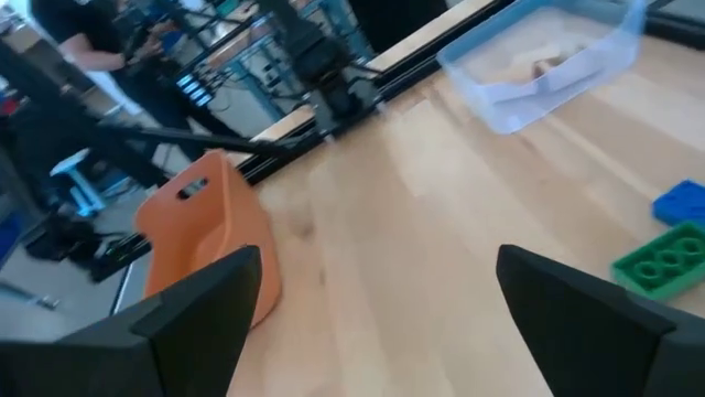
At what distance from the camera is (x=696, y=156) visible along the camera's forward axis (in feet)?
1.00

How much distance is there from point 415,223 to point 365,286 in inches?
3.66

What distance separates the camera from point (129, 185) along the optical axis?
7.767 ft

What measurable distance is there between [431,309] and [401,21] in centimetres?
243.1

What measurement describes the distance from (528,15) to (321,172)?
401 mm

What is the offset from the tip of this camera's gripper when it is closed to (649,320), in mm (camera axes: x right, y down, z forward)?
(41, 3, -49)

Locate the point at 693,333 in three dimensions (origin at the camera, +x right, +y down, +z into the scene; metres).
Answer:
(0.055, 0.022, 0.056)

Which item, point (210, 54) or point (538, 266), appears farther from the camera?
point (210, 54)

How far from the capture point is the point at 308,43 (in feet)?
1.81

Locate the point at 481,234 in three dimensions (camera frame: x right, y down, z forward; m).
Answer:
(0.134, 0.040, 0.362)

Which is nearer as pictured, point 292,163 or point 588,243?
point 588,243

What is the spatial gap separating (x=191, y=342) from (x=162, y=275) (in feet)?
1.69

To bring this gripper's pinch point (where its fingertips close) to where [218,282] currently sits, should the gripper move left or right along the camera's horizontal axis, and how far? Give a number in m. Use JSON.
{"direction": "left", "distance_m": 0.039}

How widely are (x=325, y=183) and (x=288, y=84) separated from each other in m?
2.38

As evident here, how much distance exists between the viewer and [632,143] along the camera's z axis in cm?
34.1

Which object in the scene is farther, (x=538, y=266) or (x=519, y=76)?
(x=519, y=76)

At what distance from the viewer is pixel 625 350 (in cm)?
6.3

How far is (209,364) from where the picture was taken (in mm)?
74

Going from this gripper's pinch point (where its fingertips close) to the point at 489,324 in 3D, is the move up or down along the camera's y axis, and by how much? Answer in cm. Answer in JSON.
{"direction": "down", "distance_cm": 9.2}

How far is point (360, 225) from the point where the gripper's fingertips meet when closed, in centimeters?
35.0

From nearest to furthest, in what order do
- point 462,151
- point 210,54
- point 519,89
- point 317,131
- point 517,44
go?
1. point 519,89
2. point 462,151
3. point 517,44
4. point 317,131
5. point 210,54

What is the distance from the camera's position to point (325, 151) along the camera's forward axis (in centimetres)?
62.0

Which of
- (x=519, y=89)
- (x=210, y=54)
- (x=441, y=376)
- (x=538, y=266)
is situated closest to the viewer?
(x=538, y=266)

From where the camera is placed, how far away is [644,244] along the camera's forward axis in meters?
0.26

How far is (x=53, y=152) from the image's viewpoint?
215.6cm

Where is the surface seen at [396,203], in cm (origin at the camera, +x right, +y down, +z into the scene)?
(5.8, 1.0, 45.2)

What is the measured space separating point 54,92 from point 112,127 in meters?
0.08
